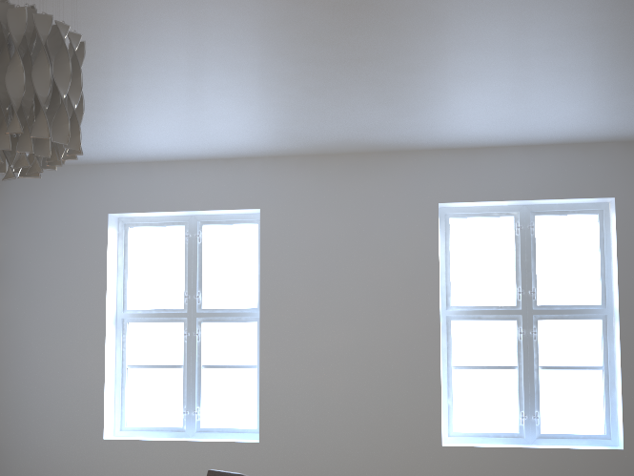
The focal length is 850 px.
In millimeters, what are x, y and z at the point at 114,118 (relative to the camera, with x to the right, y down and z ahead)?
(-1256, -739, 5267)

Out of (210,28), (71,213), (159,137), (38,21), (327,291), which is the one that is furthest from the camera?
(71,213)

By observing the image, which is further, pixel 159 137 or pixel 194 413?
pixel 194 413

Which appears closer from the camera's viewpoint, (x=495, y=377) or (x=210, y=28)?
(x=210, y=28)

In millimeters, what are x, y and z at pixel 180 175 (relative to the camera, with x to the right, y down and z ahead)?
(-1037, -470, 6435)

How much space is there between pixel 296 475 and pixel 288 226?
180 centimetres

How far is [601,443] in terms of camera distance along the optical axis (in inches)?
231

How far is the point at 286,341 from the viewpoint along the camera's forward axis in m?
6.13

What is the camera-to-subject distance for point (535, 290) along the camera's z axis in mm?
6102

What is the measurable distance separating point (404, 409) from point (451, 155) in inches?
72.6

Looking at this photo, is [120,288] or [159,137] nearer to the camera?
[159,137]

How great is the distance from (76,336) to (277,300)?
1.59 m

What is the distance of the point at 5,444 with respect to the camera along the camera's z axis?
21.0ft

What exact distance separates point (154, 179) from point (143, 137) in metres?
0.76

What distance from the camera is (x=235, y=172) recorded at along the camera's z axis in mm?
6365

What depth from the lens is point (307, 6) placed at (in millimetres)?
3574

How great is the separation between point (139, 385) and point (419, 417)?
2203mm

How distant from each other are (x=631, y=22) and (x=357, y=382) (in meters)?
3.18

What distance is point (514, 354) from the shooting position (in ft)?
20.0

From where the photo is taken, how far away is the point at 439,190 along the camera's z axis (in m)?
6.08

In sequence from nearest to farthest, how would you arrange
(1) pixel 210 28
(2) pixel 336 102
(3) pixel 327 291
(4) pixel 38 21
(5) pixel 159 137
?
1. (4) pixel 38 21
2. (1) pixel 210 28
3. (2) pixel 336 102
4. (5) pixel 159 137
5. (3) pixel 327 291

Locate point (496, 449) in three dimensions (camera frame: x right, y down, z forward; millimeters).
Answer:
(1234, 1458, 5787)

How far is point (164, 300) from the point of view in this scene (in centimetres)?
659
